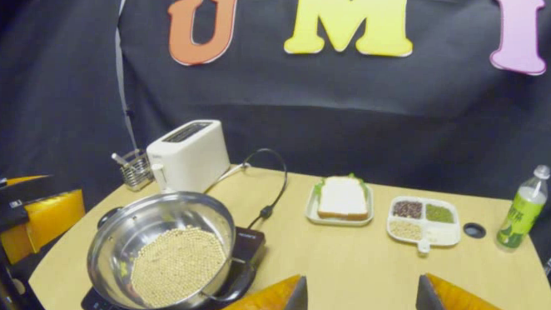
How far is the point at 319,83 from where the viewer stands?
0.740 m

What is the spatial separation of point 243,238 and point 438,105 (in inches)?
24.16

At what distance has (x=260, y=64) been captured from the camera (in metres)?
0.769

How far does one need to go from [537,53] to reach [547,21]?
0.438ft

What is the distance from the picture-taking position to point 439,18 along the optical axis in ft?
1.754

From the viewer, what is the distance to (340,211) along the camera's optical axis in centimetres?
53.9

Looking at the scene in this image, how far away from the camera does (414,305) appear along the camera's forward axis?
320 mm

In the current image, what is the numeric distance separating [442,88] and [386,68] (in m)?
0.165

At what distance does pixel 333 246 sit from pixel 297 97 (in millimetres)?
488

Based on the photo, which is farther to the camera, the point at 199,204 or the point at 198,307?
the point at 199,204

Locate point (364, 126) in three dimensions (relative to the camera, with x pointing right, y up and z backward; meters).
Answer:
(0.250, 0.096, -0.735)

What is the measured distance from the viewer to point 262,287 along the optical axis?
0.420 m

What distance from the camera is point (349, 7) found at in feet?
2.082

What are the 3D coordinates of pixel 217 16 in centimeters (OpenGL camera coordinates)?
(-22.4, 49.2, -74.5)

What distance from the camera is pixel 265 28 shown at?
722 millimetres

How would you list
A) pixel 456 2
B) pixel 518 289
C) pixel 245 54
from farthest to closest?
pixel 245 54, pixel 456 2, pixel 518 289

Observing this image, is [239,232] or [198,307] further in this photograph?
[239,232]

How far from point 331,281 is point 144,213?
396 millimetres

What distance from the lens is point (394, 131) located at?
2.304 ft

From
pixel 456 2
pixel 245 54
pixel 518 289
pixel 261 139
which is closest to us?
pixel 518 289

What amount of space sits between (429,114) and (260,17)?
59.3 centimetres

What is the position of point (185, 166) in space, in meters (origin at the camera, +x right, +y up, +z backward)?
(-0.224, -0.026, -0.632)
